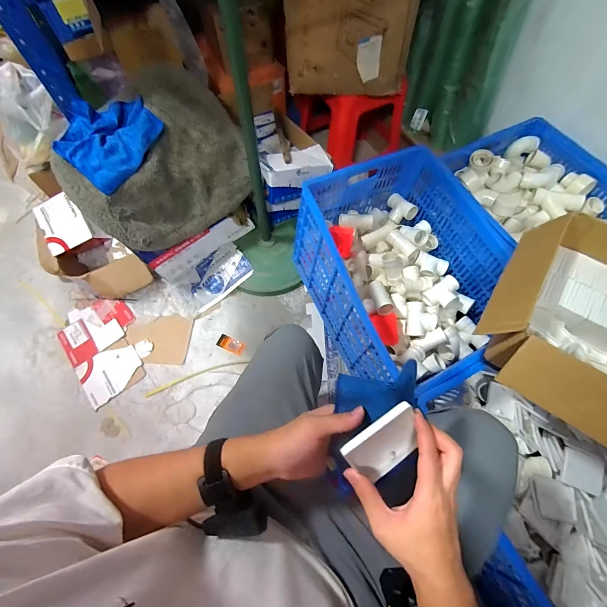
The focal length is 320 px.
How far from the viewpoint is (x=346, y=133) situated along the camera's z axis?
45.79 inches

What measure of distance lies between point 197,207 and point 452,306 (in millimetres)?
911

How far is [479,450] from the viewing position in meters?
0.463

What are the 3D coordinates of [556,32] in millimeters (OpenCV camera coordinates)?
(775, -830, 977)

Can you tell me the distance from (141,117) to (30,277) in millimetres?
814

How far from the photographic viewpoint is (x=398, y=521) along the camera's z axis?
1.018 feet

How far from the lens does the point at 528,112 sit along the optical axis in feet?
3.824

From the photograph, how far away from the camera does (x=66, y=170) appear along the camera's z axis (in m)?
0.879

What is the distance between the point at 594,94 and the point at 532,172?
289mm

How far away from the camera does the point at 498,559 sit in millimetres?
691

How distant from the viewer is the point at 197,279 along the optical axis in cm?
126.4

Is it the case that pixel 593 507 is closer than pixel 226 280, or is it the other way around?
pixel 593 507

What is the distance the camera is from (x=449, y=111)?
121.0cm

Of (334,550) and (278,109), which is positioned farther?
(278,109)

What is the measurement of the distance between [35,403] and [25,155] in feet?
2.727

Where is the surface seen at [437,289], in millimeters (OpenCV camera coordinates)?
(435, -45, 1038)

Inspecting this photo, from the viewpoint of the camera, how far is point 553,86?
1.081 meters

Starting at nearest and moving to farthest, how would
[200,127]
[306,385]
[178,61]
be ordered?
[306,385] → [200,127] → [178,61]

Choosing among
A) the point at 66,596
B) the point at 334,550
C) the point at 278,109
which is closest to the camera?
the point at 66,596

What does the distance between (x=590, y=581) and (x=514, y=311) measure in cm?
59.2

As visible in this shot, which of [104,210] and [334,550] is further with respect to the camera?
[104,210]

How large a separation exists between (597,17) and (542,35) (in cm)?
12.9

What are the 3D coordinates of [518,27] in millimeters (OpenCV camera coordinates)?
(648, -830, 962)
